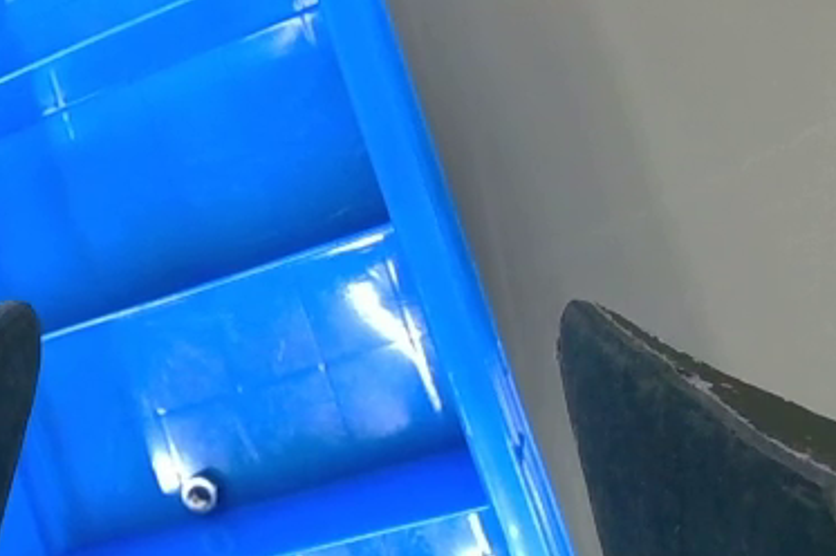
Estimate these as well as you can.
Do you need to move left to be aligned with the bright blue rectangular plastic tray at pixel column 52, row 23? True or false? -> true
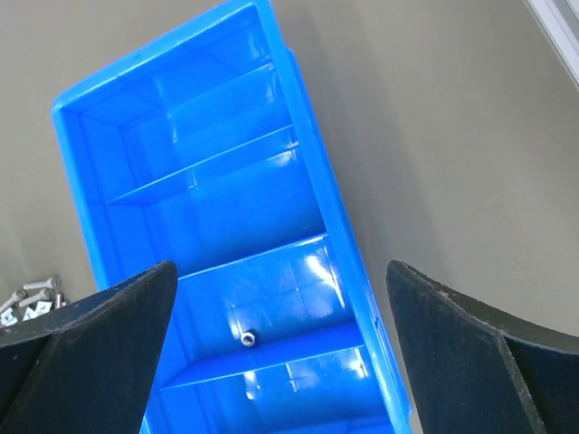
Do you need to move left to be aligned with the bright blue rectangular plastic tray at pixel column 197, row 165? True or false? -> true
